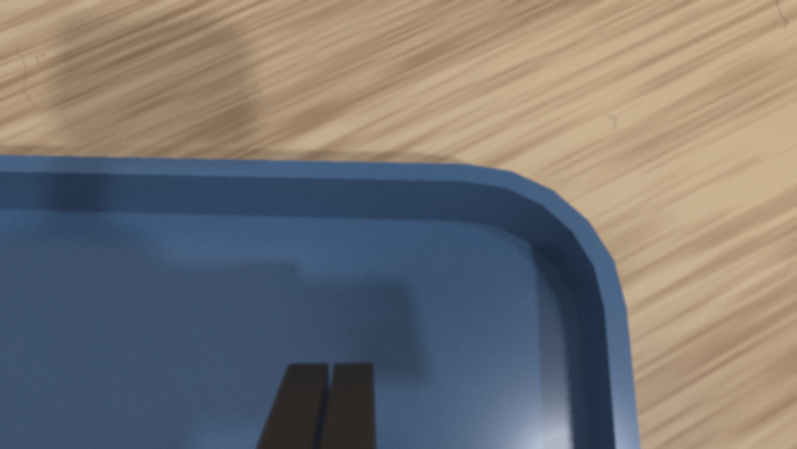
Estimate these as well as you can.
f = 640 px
lateral correction for the spot at (253, 407) (cm): 2.5 to the left
the spot at (70, 38) offset left or right of the fingertips (cm): 10.2 to the left
gripper tip distance to the spot at (172, 72) (cm): 14.5
TCP to the spot at (70, 38) along tool axis (cm): 13.6
